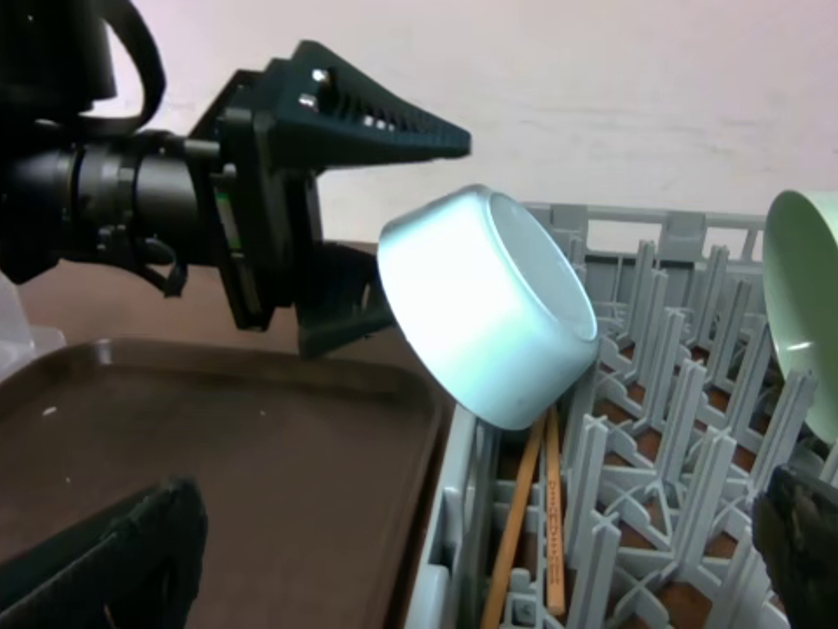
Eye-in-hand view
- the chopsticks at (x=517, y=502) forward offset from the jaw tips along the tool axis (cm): 15.7
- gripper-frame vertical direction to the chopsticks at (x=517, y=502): down
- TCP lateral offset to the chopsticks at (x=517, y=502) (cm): right by 2.3
